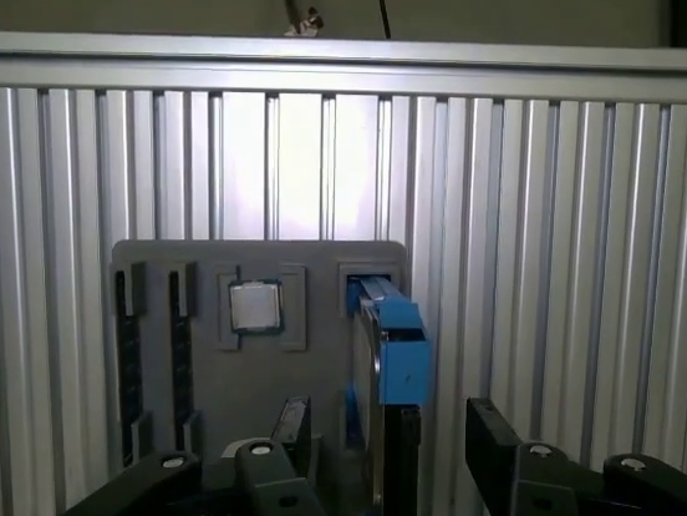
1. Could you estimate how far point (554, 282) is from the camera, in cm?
~35.5 centimeters
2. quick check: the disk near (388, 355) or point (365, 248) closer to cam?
the disk near (388, 355)
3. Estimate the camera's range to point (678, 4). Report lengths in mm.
~1040 millimeters
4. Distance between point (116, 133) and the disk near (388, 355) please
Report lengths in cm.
~26.4 centimeters
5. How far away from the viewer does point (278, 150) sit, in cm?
~34.8 centimeters
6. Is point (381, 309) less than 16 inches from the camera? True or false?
true
